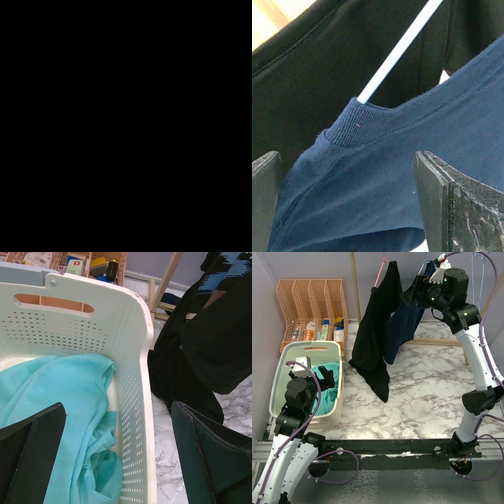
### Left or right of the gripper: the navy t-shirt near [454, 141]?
right

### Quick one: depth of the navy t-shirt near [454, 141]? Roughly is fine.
20 cm

